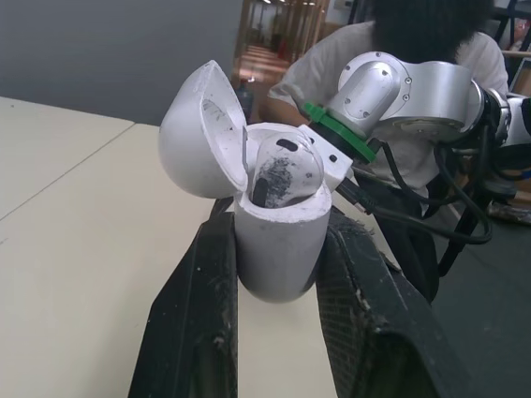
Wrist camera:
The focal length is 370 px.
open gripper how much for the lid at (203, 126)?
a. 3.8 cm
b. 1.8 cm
b

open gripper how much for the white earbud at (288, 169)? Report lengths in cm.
1.3 cm

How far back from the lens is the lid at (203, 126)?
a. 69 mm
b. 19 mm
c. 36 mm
a

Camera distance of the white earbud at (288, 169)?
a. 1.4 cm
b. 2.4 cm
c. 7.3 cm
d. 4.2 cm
c

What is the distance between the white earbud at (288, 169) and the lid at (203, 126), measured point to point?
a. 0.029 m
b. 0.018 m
b

